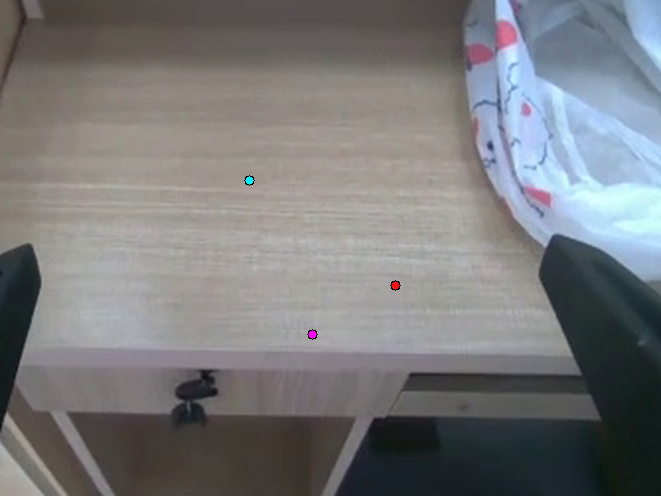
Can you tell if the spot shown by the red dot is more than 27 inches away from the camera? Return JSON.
{"answer": false}

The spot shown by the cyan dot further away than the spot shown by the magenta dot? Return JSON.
{"answer": true}

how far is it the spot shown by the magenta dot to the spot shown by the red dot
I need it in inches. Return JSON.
{"answer_in": 2.7}

